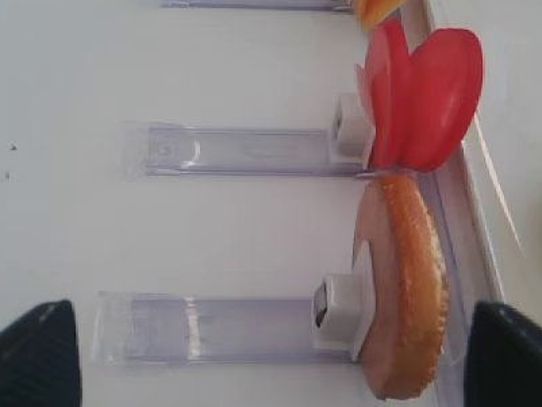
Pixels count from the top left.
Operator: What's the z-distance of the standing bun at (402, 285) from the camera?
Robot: about 25.1 cm
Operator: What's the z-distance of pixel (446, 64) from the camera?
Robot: about 34.7 cm
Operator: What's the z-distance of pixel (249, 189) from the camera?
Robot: about 38.3 cm
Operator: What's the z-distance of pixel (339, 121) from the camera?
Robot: about 38.1 cm
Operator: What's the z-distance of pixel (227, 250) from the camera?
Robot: about 36.0 cm
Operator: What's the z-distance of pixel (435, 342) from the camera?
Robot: about 25.4 cm
